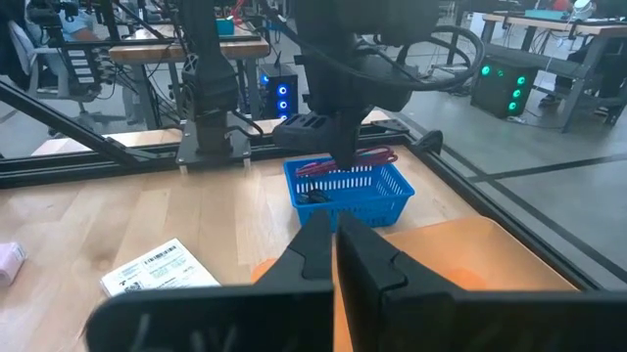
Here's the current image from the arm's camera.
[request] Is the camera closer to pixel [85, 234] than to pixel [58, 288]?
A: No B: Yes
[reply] A: No
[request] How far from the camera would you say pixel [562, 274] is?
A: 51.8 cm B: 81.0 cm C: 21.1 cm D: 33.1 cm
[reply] D: 33.1 cm
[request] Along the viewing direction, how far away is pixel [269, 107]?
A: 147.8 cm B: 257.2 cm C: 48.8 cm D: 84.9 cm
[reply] B: 257.2 cm
